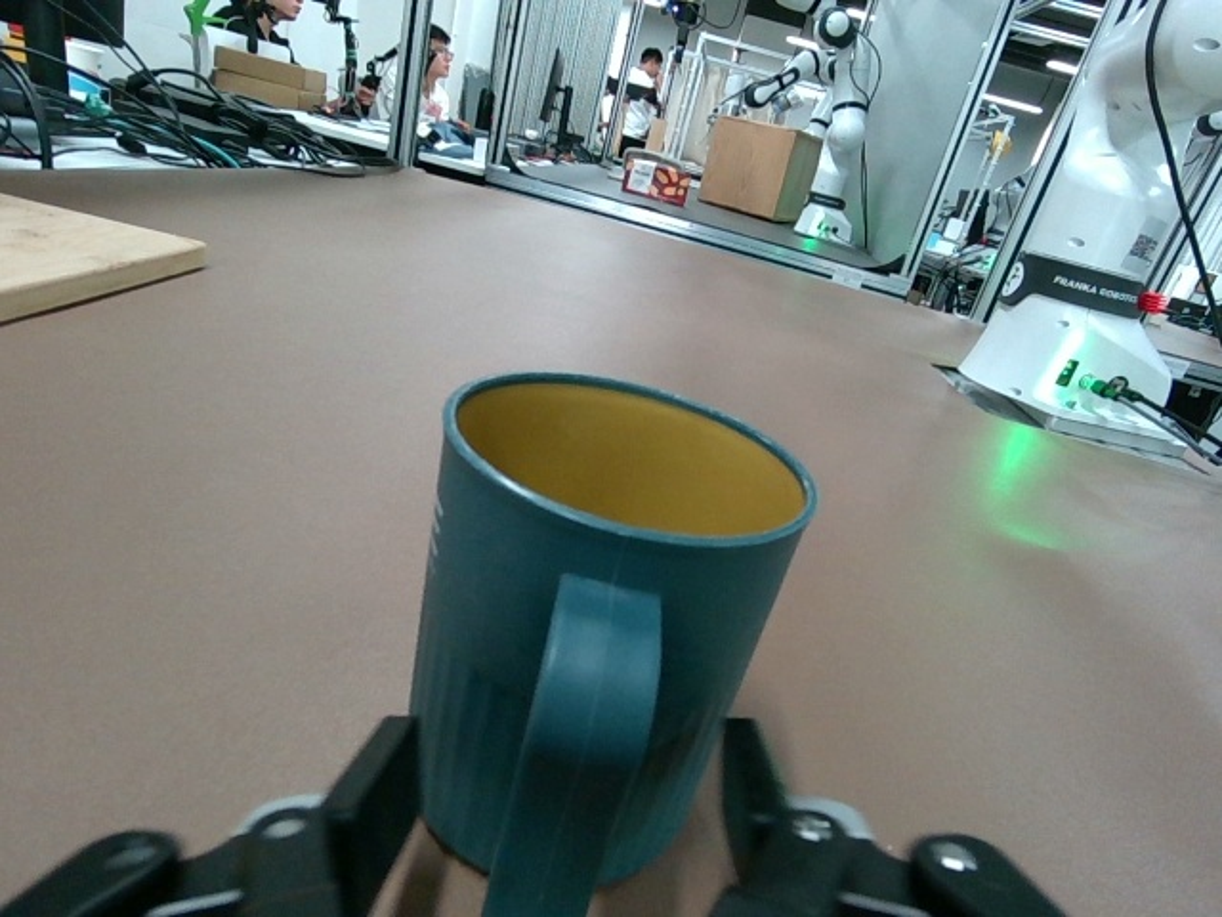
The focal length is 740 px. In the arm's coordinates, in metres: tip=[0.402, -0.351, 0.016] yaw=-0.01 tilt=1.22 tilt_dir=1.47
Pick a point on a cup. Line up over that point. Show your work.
Cup: at (613, 553)
Spot straight below the gripper: (548, 829)
Offset right in the picture ≈ -0.004 m
Offset up in the picture ≈ -0.017 m (as if seen from straight overhead; perspective puts the point's pixel above the landing spot)
Picture right, in the arm's axes = (cos(yaw), sin(yaw)) = (cos(-0.01), sin(-0.01)) = (1.000, -0.010)
Picture up, in the arm's axes = (-sin(yaw), cos(yaw)) = (0.010, 1.000)
Move = offset right × picture right + offset up × picture up = -0.004 × (1.000, -0.010) + (-0.017) × (0.010, 1.000) = (-0.004, -0.017) m
Target = tip + move = (0.402, -0.351) + (-0.004, -0.017) = (0.398, -0.368) m
Distance to move = √((-0.004)² + (-0.017)²) = 0.017 m
Lined up before the move (within 0.02 m)? 0.017 < 0.02, so yes
